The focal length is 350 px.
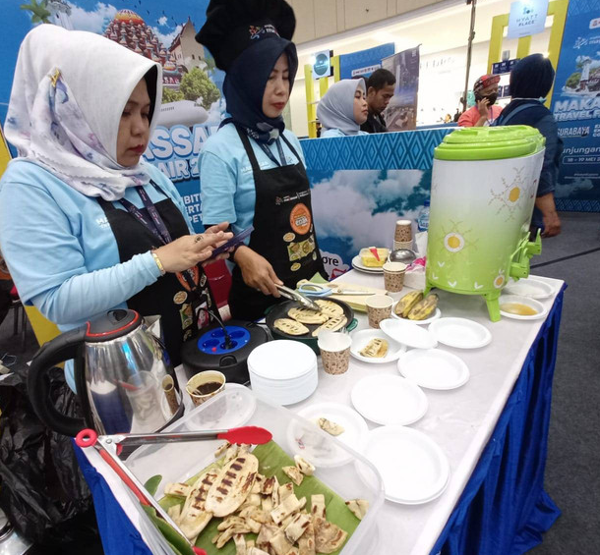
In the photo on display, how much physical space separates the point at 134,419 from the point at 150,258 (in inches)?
14.2

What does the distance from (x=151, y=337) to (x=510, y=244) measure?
39.0 inches

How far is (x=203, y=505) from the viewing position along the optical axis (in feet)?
1.93

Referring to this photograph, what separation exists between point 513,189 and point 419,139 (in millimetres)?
923

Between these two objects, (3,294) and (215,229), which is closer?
(215,229)

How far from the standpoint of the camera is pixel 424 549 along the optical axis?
525mm

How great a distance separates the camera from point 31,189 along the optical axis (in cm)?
78

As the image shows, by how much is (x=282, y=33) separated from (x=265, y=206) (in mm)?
758

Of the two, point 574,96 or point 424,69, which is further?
point 424,69

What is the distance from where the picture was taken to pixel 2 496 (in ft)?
4.04

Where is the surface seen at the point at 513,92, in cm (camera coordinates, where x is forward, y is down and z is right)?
(237, -124, 144)

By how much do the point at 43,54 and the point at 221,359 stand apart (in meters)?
0.83

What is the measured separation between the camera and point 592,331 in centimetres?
249

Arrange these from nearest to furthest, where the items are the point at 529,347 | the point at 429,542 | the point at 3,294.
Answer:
the point at 429,542
the point at 529,347
the point at 3,294

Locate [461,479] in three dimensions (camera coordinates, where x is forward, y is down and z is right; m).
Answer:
(0.62, 0.36, 0.29)

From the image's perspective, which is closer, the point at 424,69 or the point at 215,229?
the point at 215,229

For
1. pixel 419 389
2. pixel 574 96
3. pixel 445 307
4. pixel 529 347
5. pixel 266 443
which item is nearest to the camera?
pixel 266 443

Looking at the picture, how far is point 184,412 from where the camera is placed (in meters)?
0.82

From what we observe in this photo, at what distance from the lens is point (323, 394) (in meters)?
0.85

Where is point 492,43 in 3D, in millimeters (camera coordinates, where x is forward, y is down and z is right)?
(5271, -3504, 2879)

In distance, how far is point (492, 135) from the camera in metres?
0.95

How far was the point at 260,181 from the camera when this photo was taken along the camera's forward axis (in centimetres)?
140

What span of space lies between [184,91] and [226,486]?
2.22m
